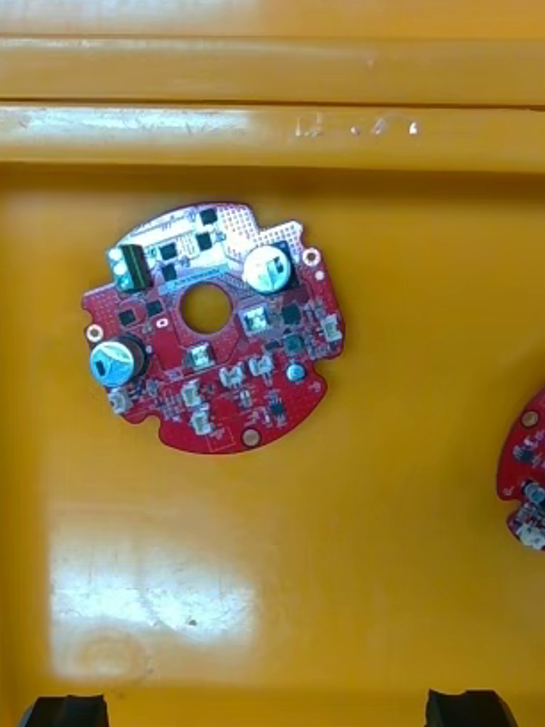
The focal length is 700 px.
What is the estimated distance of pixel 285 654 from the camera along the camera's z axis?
309 mm

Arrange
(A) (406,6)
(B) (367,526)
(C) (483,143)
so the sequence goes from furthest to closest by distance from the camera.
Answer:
(B) (367,526), (A) (406,6), (C) (483,143)

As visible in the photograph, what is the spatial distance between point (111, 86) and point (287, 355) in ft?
0.362

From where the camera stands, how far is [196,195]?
252 mm

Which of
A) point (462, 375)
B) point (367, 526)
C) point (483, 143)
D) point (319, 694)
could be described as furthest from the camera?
point (319, 694)

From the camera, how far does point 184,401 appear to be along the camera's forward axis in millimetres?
259

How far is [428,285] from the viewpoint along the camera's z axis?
25.8 cm

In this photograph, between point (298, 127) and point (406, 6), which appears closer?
point (298, 127)

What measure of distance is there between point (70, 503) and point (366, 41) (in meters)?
0.208

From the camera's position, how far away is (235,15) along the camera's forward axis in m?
0.234

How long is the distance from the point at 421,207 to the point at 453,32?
0.057 meters

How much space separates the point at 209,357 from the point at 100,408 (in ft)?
0.172

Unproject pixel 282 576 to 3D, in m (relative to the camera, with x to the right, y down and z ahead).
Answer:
(0.004, 0.091, 0.296)

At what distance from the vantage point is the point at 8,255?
0.260m

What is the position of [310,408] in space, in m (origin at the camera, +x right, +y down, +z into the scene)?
(0.014, 0.017, 0.258)

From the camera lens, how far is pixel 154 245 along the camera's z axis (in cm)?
25.3

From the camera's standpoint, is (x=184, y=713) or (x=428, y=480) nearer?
(x=428, y=480)

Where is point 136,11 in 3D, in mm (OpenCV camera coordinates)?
(-45, -116, 234)

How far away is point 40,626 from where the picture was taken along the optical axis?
30.9 cm

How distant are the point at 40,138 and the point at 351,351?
13.3 centimetres

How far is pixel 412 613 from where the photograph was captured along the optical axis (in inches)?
11.82

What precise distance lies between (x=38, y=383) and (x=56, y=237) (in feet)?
0.189

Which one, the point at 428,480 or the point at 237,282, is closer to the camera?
the point at 237,282
